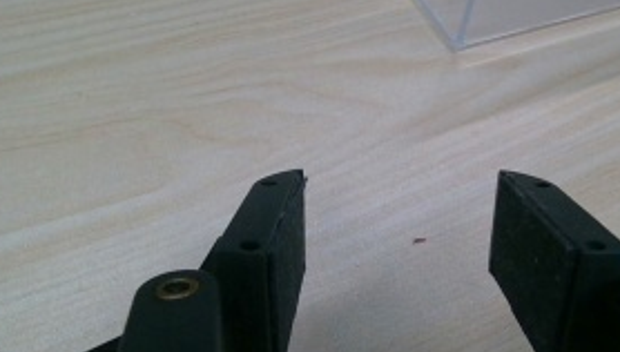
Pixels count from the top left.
farther from viewpoint the spot at (168, 43) vs the spot at (34, 279) ... spot at (168, 43)
lens-to-spot at (168, 201) distance (metres) ... 0.14
est. distance the spot at (366, 3) to the spot at (34, 279) (metres) ... 0.15
farthest of the spot at (192, 101) and the spot at (366, 3) ... spot at (366, 3)
